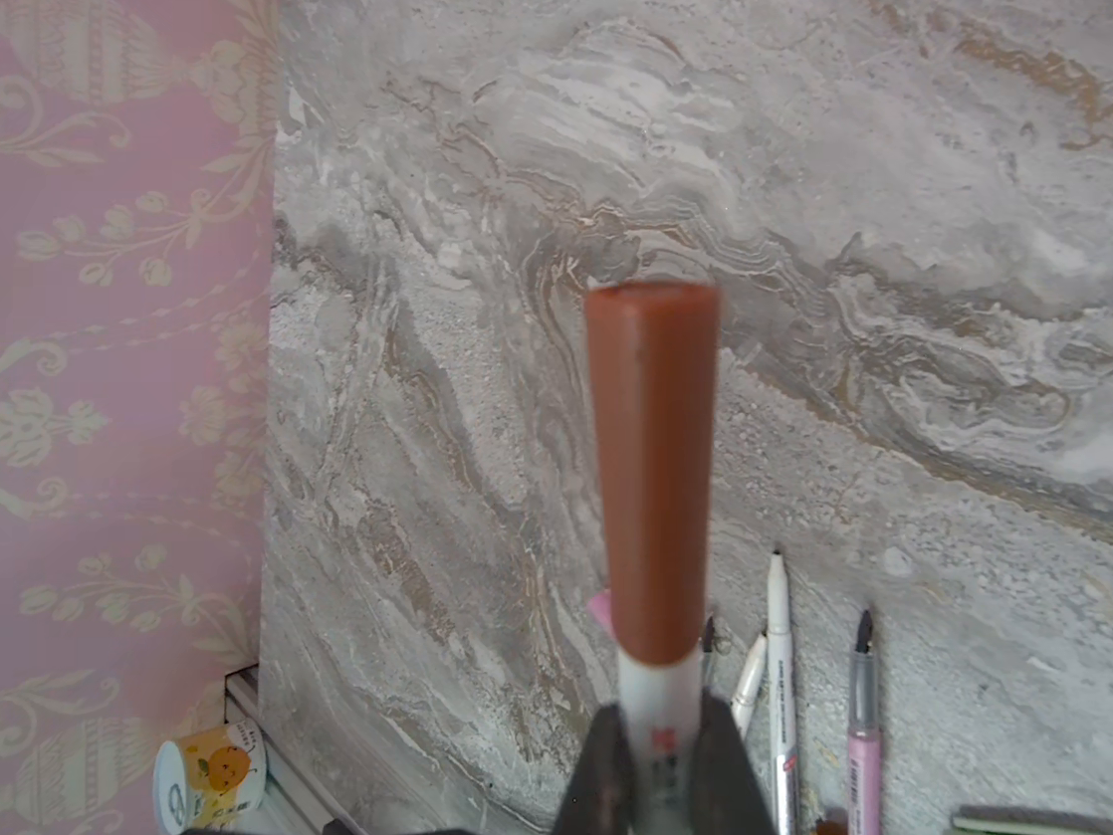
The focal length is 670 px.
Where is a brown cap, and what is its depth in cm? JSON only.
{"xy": [653, 321], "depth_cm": 5.6}
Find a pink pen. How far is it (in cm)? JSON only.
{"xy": [865, 736], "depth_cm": 25.0}
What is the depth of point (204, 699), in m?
0.639
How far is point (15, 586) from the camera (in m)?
0.519
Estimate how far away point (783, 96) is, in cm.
27.4
